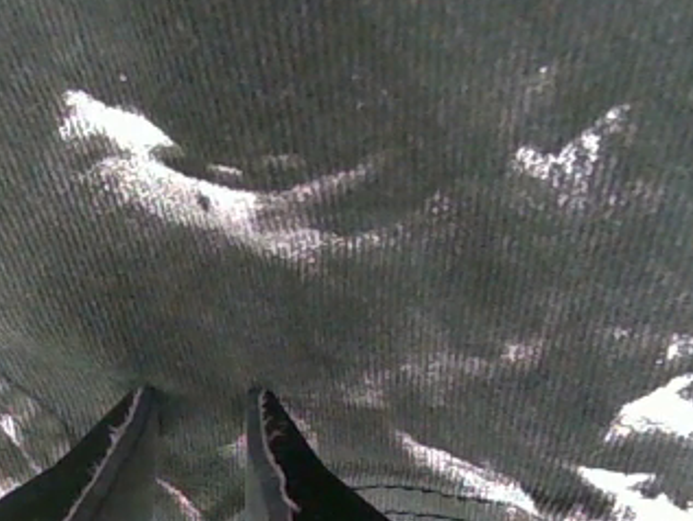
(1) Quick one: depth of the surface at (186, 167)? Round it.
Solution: About 12 centimeters.
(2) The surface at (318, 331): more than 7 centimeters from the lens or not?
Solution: Yes.
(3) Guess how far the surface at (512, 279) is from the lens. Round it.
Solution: About 12 centimeters.
